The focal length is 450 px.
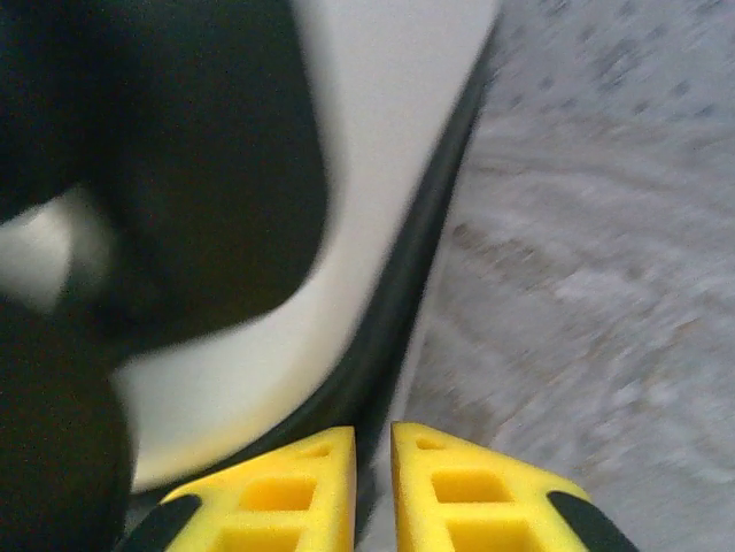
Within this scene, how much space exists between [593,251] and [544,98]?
233 mm

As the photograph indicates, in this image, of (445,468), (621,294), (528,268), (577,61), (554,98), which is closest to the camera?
(445,468)

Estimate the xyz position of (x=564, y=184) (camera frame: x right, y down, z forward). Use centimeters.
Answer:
(15.1, -7.1, 34.5)

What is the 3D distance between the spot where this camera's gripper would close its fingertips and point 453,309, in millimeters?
183

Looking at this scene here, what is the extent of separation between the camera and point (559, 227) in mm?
311

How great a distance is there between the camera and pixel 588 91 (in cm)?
43.2

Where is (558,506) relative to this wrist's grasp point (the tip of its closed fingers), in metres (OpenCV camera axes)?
(0.024, -0.005, -0.034)

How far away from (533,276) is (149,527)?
0.855 ft

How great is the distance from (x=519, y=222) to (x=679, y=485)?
0.19 m

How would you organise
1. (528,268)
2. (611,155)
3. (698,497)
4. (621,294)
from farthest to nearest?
(611,155) > (528,268) > (621,294) > (698,497)

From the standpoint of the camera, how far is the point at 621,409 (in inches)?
8.28

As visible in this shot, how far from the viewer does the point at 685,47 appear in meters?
0.38

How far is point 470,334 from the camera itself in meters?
0.26

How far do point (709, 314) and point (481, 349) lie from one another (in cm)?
12.5

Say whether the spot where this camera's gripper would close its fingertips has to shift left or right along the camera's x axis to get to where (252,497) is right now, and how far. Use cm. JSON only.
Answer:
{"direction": "left", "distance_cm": 2.0}

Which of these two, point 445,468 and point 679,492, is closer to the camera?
point 445,468

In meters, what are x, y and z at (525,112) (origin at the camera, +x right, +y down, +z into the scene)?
(0.155, -0.163, 0.442)

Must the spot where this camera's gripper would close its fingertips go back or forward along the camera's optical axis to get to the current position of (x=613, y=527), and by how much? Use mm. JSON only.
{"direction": "back", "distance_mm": 37}

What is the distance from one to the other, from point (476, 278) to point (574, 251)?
0.07m

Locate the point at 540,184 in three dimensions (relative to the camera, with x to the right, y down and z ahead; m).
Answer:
(0.134, -0.072, 0.350)

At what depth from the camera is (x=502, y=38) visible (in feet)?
1.42

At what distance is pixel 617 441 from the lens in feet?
0.66

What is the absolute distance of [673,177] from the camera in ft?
1.09

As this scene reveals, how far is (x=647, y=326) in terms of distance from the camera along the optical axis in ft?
0.80

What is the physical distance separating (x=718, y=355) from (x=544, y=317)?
84 mm

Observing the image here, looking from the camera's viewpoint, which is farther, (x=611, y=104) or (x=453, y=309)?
(x=611, y=104)

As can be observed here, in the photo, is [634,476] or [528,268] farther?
[528,268]
